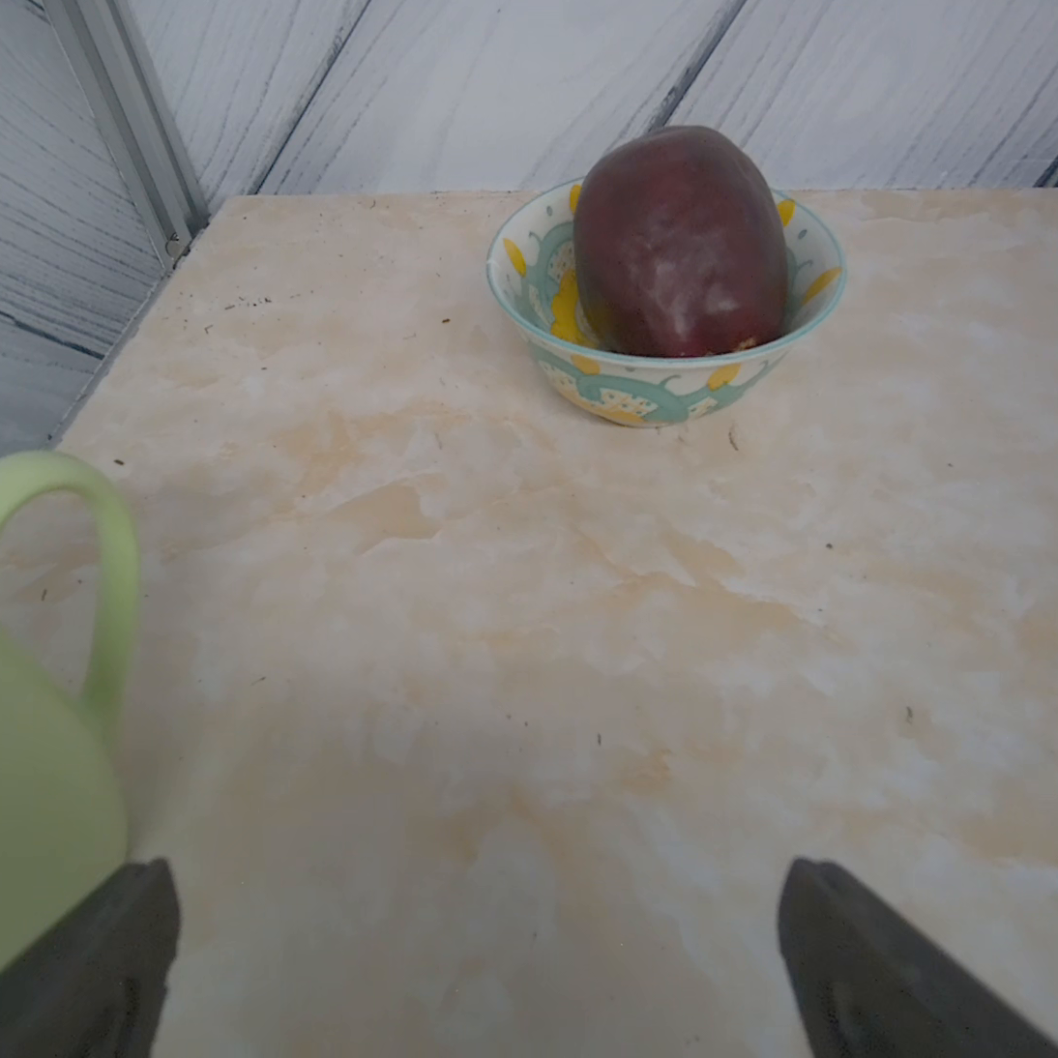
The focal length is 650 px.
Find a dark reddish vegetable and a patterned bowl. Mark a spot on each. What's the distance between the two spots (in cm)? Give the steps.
Dark reddish vegetable: pixel (683, 270), depth ≈ 19.9 cm
Patterned bowl: pixel (638, 391), depth ≈ 21.1 cm
Offset across the image ≈ 3.4 cm
Depth offset = 21.1 − 19.9 = 1.2 cm
Distance = √(offset across the image² + depth offset²) = √(3.4² + 1.2²) = 3.6 cm
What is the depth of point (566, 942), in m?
0.150
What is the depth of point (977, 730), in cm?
17.2
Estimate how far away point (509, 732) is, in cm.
17.9
